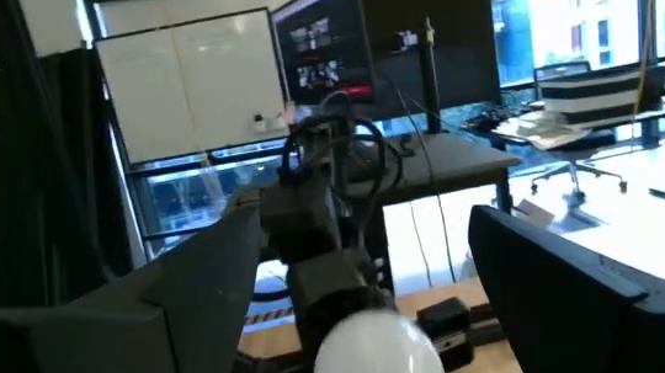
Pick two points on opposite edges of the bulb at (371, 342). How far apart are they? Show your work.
Real size: about 4.9 cm
Edge pixels: (323, 342), (431, 342)
Size in pixels = 431 - 323 = 108 px
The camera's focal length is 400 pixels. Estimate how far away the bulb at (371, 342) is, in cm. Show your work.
Distance from the camera = focal length * real size / size in pixels = 400 * 4.9 / 108 = 18.1 cm
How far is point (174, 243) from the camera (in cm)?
297.8
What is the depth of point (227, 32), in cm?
264.8
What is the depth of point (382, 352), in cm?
16.9
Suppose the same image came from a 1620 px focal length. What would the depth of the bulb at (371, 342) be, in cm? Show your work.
Distance from the camera = focal length * real size / size in pixels = 1620 * 4.9 / 108 = 73.5 cm
